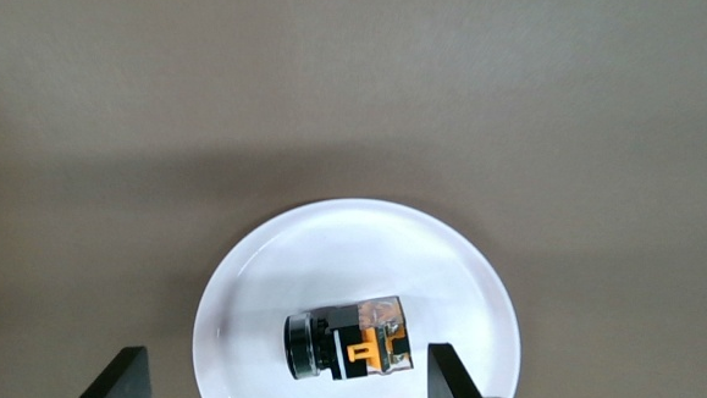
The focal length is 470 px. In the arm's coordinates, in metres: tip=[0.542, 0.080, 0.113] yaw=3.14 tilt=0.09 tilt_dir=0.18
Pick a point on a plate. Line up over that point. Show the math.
Plate: pixel (292, 265)
Where the gripper would land: (315, 259)
Error right in the image ≈ -0.013 m
Error up in the image ≈ -0.003 m
Image right, in the arm's axes = (cos(yaw), sin(yaw)) = (cos(3.14), sin(3.14)) = (-1.000, 0.002)
Image up, in the arm's axes = (-sin(yaw), cos(yaw)) = (-0.002, -1.000)
Move = error right × image right + error up × image up = -0.013 × (-1.000, 0.002) + (-0.003) × (-0.002, -1.000) = (0.013, 0.003) m
Goal = tip + move = (0.542, 0.080) + (0.013, 0.003) = (0.555, 0.083) m
Length of the move = √(0.013² + 0.003²) = 0.013 m
Lined up before the move (within 0.02 m)? 0.013 < 0.02, so yes
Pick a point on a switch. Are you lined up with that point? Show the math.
Switch: pixel (347, 344)
Where the gripper would land: (315, 259)
Error right in the image ≈ 0.019 m
Error up in the image ≈ -0.037 m
Image right, in the arm's axes = (cos(yaw), sin(yaw)) = (cos(3.14), sin(3.14)) = (-1.000, 0.002)
Image up, in the arm's axes = (-sin(yaw), cos(yaw)) = (-0.002, -1.000)
Move = error right × image right + error up × image up = 0.019 × (-1.000, 0.002) + (-0.037) × (-0.002, -1.000) = (-0.019, 0.037) m
Goal = tip + move = (0.542, 0.080) + (-0.019, 0.037) = (0.523, 0.117) m
Length of the move = √((-0.019)² + 0.037²) = 0.042 m
Lined up (within 0.02 m)? 0.042 ≥ 0.02, so no
